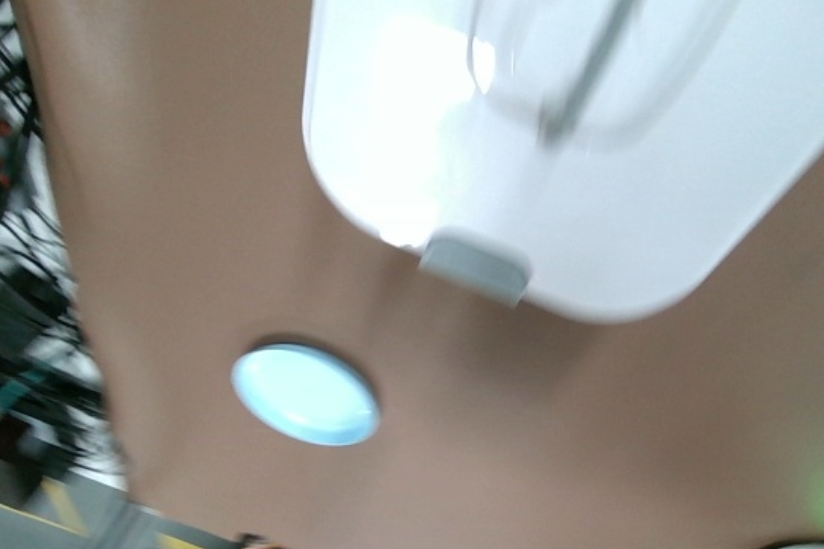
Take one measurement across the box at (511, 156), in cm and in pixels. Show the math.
Real span ≈ 25.2 cm
Opposite edges: (308, 156), (817, 156)
Apparent span = 817 − 308 = 509 px
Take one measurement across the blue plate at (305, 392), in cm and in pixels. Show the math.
Real span ≈ 19.2 cm
Opposite edges: (239, 359), (375, 427)
Apparent span = √((375 − 239)² + (427 − 359)²) = 152 px
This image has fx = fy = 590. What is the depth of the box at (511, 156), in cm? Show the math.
Distance = focal length × real span ÷ apparent span = 590 × 25.2 ÷ 509 = 29.2 cm
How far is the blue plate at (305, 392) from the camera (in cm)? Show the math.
Distance = focal length × real span ÷ apparent span = 590 × 19.2 ÷ 152 = 74.5 cm
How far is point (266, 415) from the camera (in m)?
0.804
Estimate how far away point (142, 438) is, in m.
0.979
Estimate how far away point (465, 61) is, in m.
0.267
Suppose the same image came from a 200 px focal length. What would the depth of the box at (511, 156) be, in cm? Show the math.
Distance = focal length × real span ÷ apparent span = 200 × 25.2 ÷ 509 = 9.9 cm
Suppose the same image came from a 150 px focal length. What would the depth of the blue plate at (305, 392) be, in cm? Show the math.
Distance = focal length × real span ÷ apparent span = 150 × 19.2 ÷ 152 = 18.9 cm
